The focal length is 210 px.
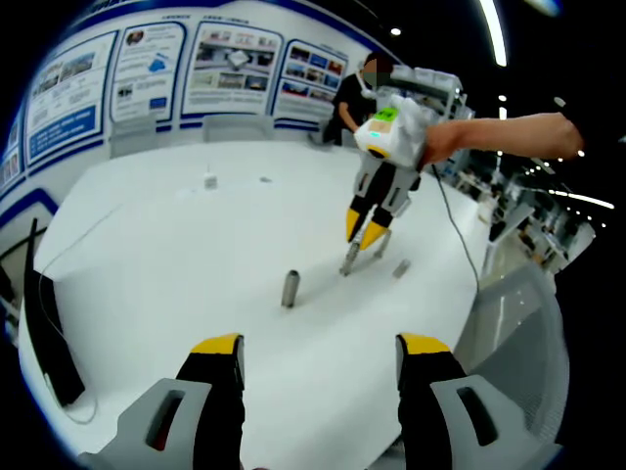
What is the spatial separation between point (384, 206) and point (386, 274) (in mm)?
147

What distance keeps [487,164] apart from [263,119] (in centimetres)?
598.1

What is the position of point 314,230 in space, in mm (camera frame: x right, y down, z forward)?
(-4, -18, 414)

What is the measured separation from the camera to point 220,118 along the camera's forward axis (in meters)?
0.864

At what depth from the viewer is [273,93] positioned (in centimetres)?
186.0

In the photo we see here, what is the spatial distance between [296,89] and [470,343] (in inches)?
104.44

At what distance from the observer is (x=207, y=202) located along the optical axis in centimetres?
41.2

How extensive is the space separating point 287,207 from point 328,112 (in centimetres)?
259.9

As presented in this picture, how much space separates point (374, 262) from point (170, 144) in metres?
2.150

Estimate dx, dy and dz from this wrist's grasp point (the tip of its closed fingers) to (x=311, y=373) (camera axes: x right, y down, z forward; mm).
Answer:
(-9, 83, 72)

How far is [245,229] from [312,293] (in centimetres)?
17.7

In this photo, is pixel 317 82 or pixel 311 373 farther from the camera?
pixel 317 82

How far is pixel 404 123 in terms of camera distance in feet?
0.559

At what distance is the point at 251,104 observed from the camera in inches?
71.25

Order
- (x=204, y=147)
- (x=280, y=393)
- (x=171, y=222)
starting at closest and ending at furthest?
(x=280, y=393) → (x=171, y=222) → (x=204, y=147)

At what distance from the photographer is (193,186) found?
0.458 meters

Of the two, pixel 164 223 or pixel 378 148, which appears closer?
pixel 378 148

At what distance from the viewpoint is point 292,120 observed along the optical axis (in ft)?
7.383

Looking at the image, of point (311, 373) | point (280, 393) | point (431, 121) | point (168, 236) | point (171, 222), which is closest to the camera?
point (280, 393)

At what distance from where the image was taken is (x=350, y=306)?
27.6 centimetres

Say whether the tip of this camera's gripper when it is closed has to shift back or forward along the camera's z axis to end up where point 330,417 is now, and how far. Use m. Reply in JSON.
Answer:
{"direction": "forward", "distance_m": 0.033}

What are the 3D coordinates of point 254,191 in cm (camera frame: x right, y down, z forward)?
(-15.6, -12.3, 50.2)

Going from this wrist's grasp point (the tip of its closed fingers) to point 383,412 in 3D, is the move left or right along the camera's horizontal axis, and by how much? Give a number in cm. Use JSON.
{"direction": "right", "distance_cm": 6.9}

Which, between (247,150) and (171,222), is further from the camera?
(247,150)

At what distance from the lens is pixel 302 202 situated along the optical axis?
1.670 ft

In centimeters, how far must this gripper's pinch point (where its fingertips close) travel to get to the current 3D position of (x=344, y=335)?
13.8

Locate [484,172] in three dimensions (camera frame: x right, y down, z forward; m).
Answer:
(4.657, -1.851, 4.116)
